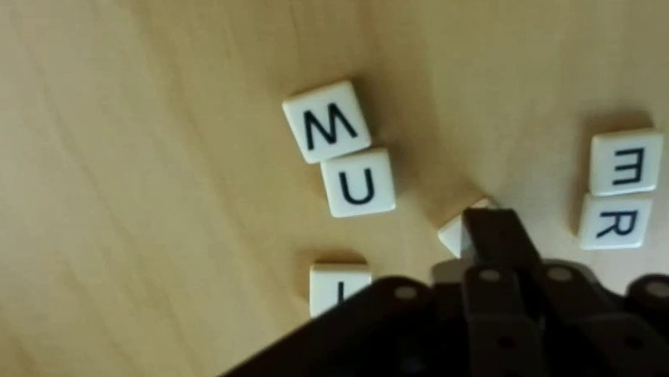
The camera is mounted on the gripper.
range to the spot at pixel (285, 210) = 17.6 centimeters.
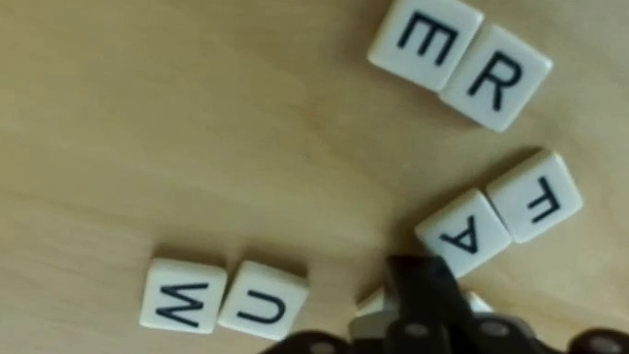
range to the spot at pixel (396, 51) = 14.3 centimeters.
